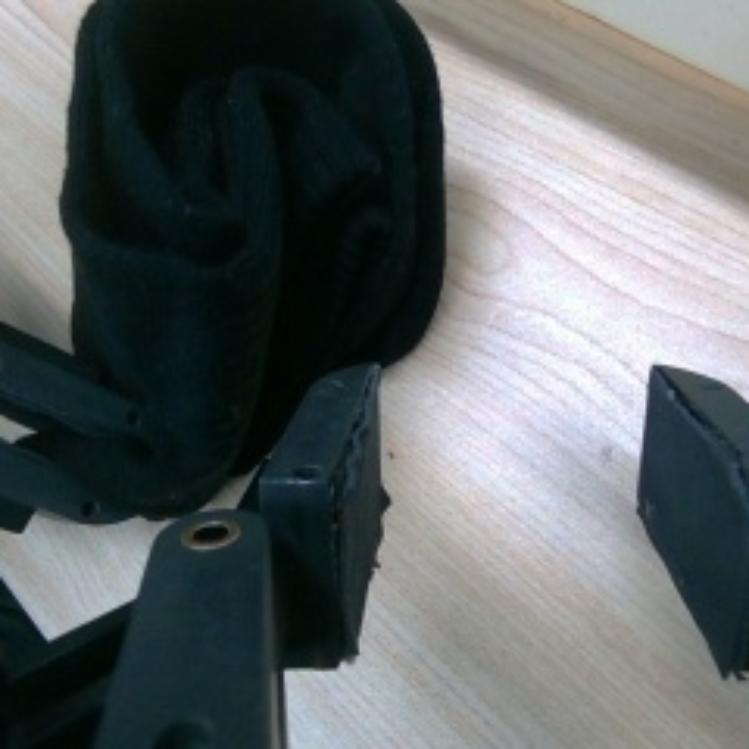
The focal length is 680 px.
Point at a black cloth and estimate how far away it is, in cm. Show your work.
Position in the image: (254, 210)
Edges: (67, 233), (439, 277)
Apparent size = √((439 − 67)² + (277 − 233)²) = 375 px
Actual size ≈ 7.3 cm
Depth = focal length × actual size / apparent size = 680 × 7.3 / 375 = 13.2 cm
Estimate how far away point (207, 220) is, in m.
0.12
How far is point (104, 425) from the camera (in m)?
0.13
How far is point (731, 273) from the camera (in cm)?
14.1
